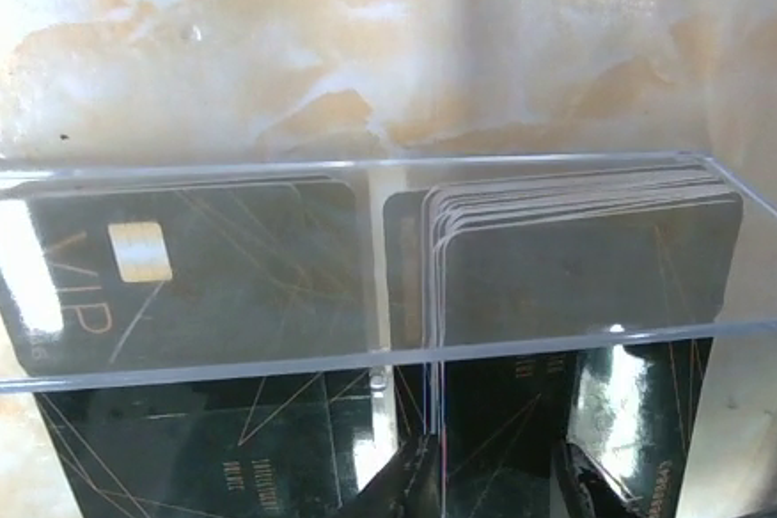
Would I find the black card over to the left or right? Left.
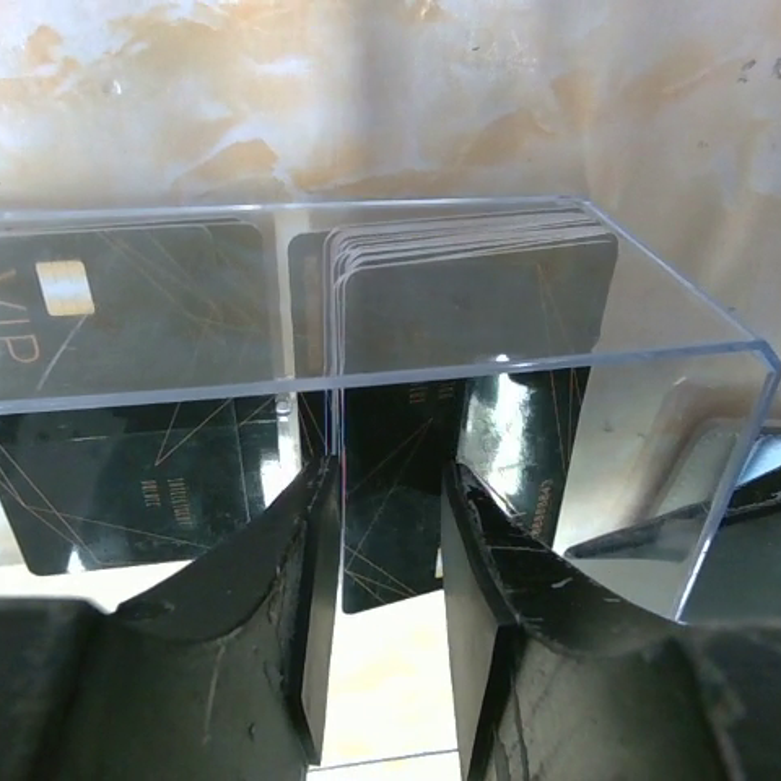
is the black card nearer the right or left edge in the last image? Left.
